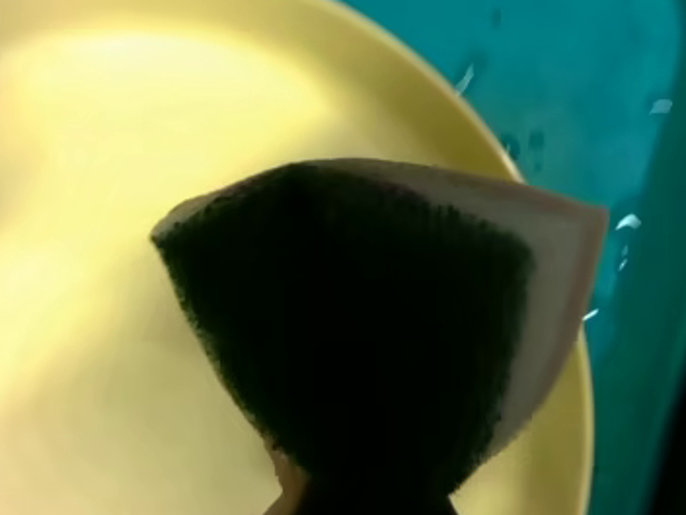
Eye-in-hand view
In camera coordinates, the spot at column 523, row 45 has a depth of 13.7 cm.
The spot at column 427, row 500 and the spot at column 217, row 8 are 10.8 cm apart.
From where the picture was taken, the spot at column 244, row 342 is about 8.0 cm away.
